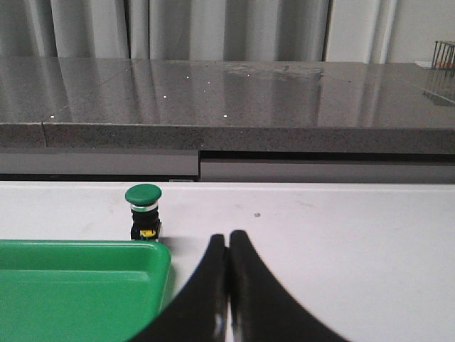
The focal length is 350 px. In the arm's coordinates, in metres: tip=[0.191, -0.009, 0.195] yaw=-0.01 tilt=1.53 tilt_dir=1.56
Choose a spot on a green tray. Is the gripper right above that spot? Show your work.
Green tray: at (67, 290)
Going straight down, the gripper lands: below the image
Error right in the image ~ -0.162 m
Error up in the image ~ 0.179 m
Image right, in the arm's axes = (cos(yaw), sin(yaw)) = (cos(-0.01), sin(-0.01)) = (1.000, -0.010)
Image up, in the arm's axes = (-sin(yaw), cos(yaw)) = (0.010, 1.000)
Move = error right * image right + error up * image up = -0.162 * (1.000, -0.010) + 0.179 * (0.010, 1.000) = (-0.160, 0.181) m
Target = tip + move = (0.191, -0.009) + (-0.160, 0.181) = (0.031, 0.172) m
Length of the move = sqrt((-0.160)**2 + 0.181**2) = 0.242 m
Lined up (within 0.02 m)? 0.242 >= 0.02, so no
